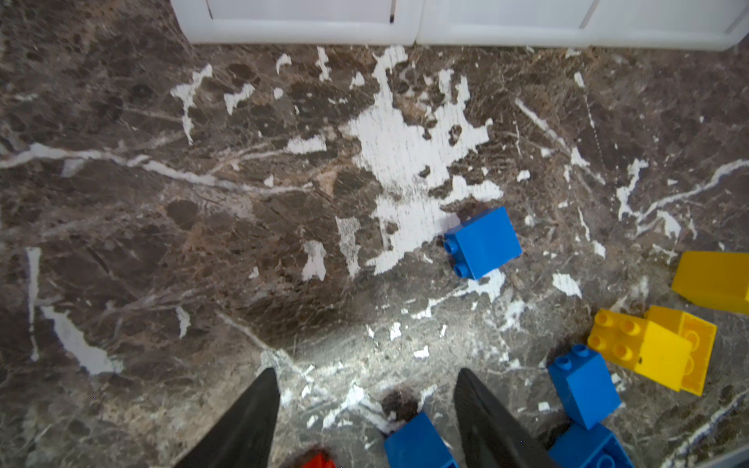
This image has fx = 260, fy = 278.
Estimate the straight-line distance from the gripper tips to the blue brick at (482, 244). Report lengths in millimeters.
113
